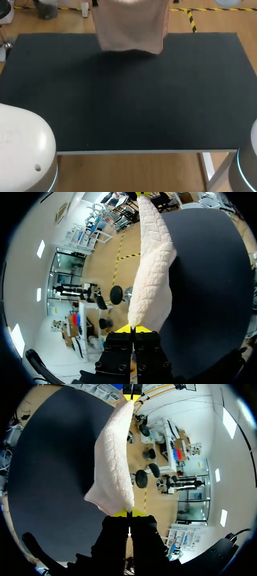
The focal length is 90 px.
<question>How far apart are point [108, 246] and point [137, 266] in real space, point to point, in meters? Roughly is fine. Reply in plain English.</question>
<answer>Roughly 1.5 meters.</answer>
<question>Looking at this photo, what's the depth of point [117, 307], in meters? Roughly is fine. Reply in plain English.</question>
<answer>The camera is 1.6 meters from point [117, 307].</answer>
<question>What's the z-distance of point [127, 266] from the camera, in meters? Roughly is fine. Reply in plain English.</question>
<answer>Looks like 1.6 meters.</answer>
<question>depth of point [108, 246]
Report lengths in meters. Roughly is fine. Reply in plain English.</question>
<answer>The depth is 2.2 meters.</answer>
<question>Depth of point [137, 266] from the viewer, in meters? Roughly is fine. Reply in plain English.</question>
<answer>Around 1.4 meters.</answer>
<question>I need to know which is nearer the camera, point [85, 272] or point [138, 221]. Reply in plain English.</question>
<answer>Point [138, 221] sits closer.</answer>
